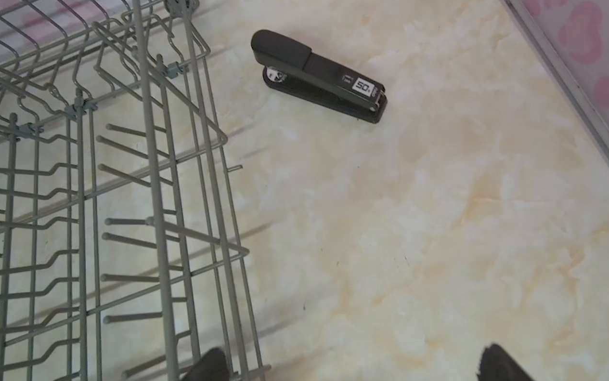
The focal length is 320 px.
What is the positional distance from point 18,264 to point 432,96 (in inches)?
19.35

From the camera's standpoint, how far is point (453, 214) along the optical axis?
0.973 ft

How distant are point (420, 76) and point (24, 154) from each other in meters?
0.493

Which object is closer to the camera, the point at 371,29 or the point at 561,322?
the point at 561,322

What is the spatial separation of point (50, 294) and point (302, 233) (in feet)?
0.911

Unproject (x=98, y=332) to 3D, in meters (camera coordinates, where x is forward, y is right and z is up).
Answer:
(0.354, -0.198, -0.130)

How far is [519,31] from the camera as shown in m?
0.330

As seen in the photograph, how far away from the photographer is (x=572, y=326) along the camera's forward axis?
0.245 metres

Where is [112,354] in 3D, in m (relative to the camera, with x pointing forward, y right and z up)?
(0.348, -0.182, -0.148)

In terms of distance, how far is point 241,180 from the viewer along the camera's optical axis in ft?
1.206

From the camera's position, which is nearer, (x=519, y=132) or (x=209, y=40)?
(x=519, y=132)

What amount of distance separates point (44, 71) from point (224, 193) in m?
0.319

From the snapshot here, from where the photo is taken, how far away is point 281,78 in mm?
383

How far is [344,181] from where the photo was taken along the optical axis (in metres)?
0.335

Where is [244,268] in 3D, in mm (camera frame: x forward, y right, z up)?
(337, -57, -72)

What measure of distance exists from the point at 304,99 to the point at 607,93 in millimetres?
340

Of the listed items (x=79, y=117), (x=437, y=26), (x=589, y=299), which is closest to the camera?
(x=589, y=299)

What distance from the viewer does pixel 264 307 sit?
32.1cm

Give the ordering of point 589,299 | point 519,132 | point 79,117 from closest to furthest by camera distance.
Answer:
point 589,299, point 519,132, point 79,117

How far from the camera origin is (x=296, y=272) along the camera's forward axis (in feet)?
1.058

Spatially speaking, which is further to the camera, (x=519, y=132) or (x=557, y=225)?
(x=519, y=132)

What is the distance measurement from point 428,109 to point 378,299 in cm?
19.3

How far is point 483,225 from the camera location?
0.286 meters
